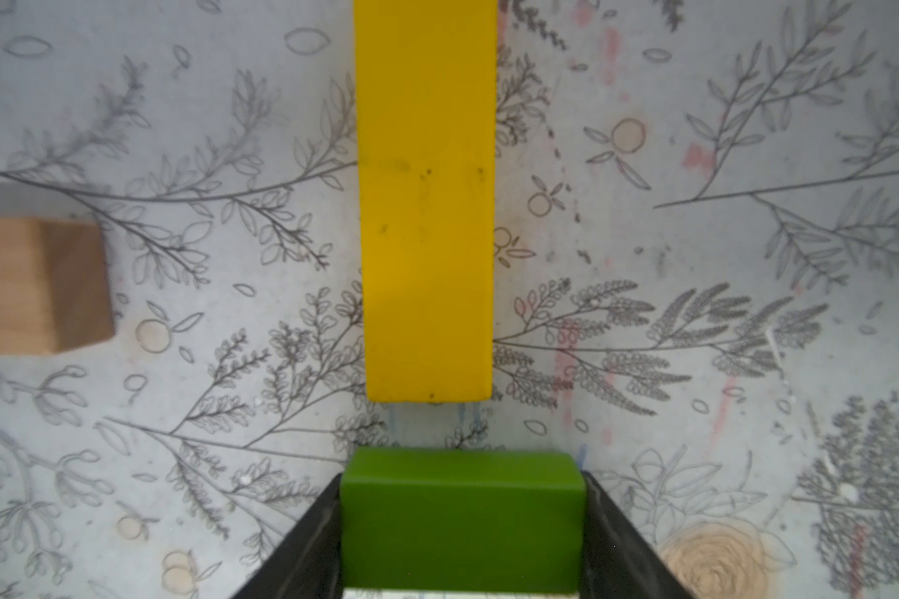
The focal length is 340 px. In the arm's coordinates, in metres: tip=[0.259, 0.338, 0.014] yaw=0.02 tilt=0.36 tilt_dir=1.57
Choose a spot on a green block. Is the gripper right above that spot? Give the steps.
Green block: at (463, 524)
Going straight down, the gripper lands at: (463, 491)
Error right in the picture ≈ -0.001 m
Error up in the picture ≈ 0.002 m
Picture right, in the arm's axes = (cos(yaw), sin(yaw)) = (cos(0.02), sin(0.02)) = (1.000, 0.020)
Picture up, in the arm's axes = (-sin(yaw), cos(yaw)) = (-0.020, 1.000)
Move = error right × picture right + error up × picture up = -0.001 × (1.000, 0.020) + 0.002 × (-0.020, 1.000) = (-0.001, 0.002) m
Target = tip + move = (0.259, 0.338) + (-0.001, 0.002) = (0.258, 0.340) m
Length of the move = √((-0.001)² + 0.002²) = 0.002 m
Lined up (within 0.02 m)? 0.002 < 0.02, so yes
